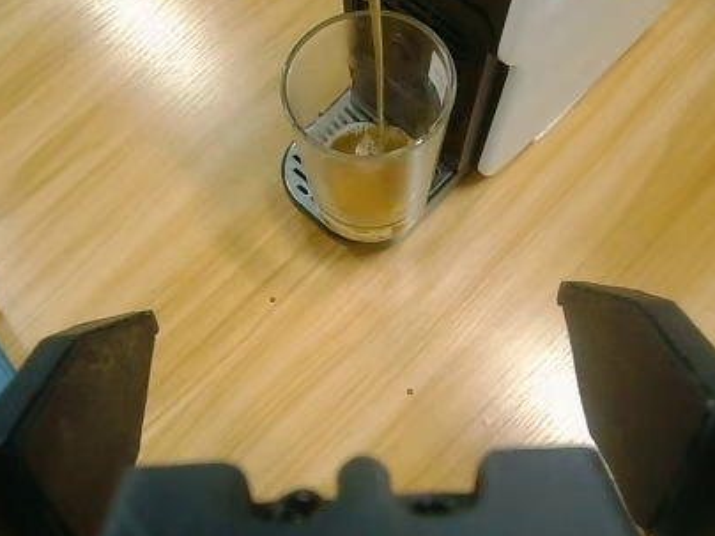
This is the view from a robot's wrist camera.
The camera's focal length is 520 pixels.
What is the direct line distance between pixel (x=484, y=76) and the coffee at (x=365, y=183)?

2.6 in

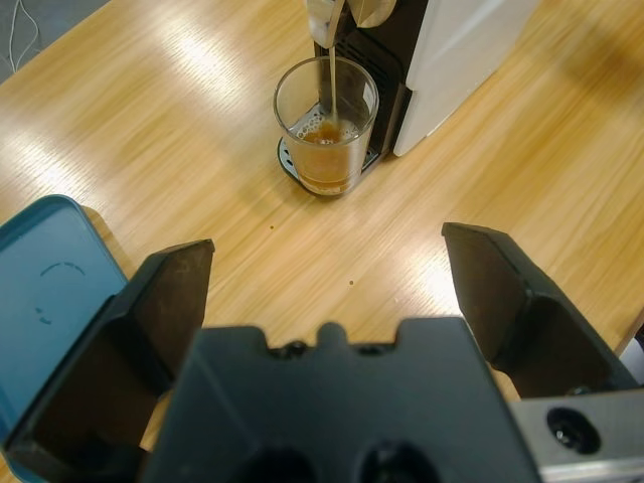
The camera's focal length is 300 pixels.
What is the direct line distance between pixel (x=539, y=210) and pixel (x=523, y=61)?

7.1 in

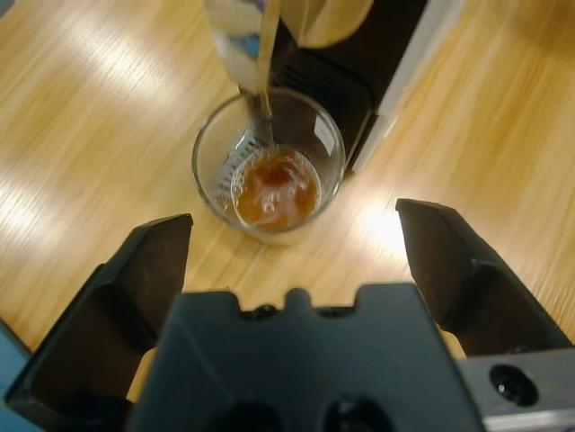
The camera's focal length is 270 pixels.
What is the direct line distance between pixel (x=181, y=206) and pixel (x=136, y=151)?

2.6 in

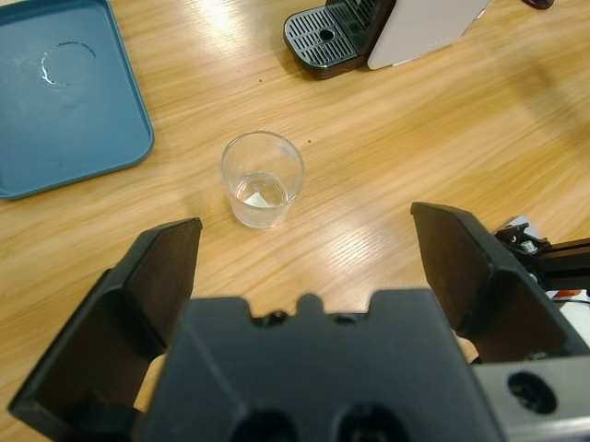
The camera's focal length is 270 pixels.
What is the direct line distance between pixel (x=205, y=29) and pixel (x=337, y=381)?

16.9 in

